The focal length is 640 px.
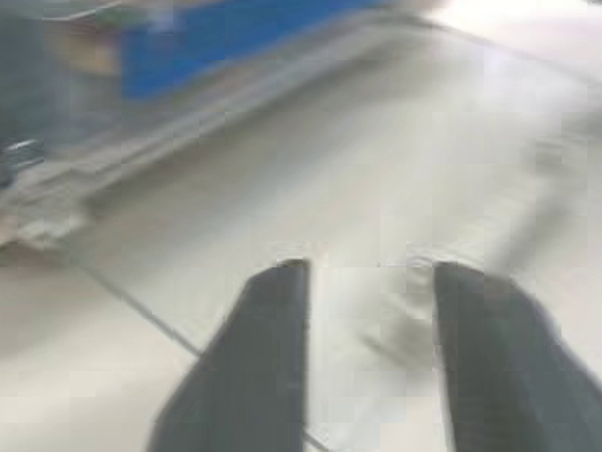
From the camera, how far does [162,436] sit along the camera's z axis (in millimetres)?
65

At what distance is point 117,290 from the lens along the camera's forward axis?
0.23 meters

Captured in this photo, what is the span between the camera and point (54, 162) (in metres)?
0.23

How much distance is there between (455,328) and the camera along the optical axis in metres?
0.08

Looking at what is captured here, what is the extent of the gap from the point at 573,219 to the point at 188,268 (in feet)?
0.52

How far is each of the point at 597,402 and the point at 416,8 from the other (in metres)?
0.36

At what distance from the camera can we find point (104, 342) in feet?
0.71

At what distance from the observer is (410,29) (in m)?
0.40

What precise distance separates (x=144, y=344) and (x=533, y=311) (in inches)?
6.43

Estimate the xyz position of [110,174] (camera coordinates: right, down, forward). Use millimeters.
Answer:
(-71, -19, 241)

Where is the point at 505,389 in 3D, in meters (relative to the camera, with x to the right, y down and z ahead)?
(0.022, 0.017, 0.067)

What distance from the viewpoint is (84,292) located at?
230mm

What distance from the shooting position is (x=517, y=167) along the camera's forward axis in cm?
28.8

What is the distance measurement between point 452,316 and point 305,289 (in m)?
0.02

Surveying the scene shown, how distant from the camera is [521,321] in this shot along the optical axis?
0.07 m

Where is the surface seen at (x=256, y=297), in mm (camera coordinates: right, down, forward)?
(-6, 9, 82)
